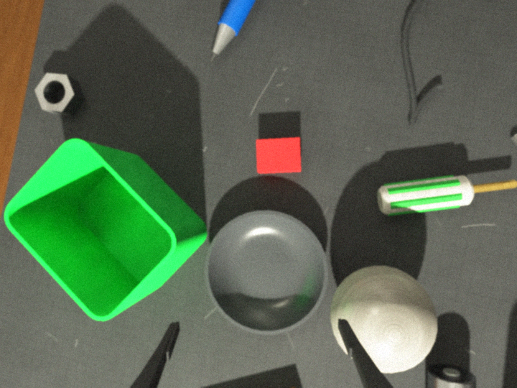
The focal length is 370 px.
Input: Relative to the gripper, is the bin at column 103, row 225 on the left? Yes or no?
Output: Yes
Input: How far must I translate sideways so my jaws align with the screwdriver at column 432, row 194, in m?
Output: Right 0.132 m
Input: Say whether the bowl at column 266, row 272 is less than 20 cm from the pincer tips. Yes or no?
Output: Yes
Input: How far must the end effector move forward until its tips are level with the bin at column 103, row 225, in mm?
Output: Roughly 178 mm
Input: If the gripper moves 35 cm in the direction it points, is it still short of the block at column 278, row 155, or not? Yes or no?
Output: No
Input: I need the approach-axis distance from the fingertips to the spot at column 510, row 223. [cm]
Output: Roughly 14.4 cm
